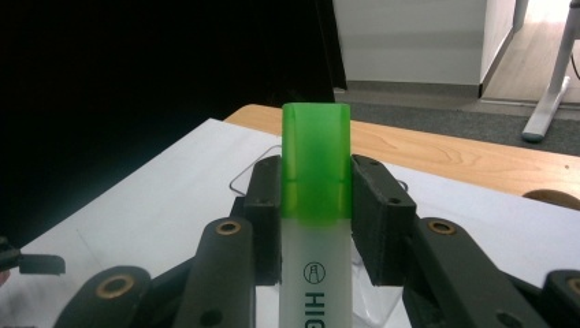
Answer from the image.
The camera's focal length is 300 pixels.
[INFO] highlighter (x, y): [315, 226]
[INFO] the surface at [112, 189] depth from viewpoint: 489 millimetres
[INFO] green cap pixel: [315, 160]
